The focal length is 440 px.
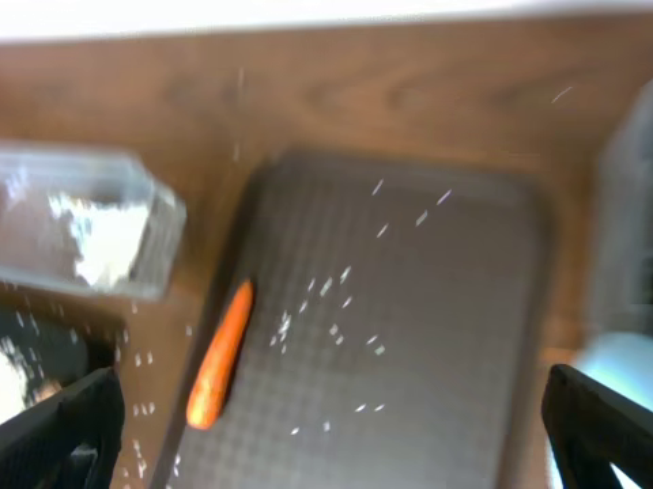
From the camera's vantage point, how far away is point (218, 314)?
1.458 feet

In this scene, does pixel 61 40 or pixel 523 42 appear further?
pixel 61 40

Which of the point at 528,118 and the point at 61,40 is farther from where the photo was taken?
the point at 61,40

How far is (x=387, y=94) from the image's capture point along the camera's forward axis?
1.524 ft

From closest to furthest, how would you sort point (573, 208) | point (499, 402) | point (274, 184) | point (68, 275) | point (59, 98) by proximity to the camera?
point (499, 402), point (573, 208), point (274, 184), point (68, 275), point (59, 98)

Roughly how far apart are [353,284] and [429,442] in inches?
5.78

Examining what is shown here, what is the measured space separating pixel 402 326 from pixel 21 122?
61.6cm

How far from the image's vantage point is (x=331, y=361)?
0.397 meters

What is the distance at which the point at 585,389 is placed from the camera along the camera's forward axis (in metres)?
0.081

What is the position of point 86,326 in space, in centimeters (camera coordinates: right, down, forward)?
(-26.7, 9.2, 49.4)

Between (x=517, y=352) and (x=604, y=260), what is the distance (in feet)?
0.318

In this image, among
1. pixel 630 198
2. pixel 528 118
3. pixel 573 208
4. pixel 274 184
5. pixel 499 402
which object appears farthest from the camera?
pixel 274 184

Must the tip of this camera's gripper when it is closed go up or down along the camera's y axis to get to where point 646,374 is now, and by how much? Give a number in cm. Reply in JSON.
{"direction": "down", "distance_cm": 2.5}

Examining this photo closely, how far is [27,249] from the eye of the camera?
21.75 inches

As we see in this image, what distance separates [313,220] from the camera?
0.443 m

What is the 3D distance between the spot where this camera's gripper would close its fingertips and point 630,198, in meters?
0.293

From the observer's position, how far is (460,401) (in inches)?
14.00

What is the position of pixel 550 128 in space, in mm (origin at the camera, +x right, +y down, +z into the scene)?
(206, -107, 401)

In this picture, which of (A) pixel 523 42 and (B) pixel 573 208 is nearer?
(B) pixel 573 208

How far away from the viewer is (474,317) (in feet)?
1.217

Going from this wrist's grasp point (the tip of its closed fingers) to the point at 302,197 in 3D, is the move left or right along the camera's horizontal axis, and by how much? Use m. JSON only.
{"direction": "left", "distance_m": 0.025}

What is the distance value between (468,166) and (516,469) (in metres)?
0.258

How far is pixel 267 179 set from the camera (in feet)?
1.555

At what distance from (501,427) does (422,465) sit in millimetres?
69

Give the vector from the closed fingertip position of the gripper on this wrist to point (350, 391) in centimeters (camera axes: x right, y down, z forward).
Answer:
(2.0, 9.4, 28.9)

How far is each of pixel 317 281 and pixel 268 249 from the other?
65 mm

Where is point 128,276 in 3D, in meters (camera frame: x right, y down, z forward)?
(-0.185, 0.030, 0.415)
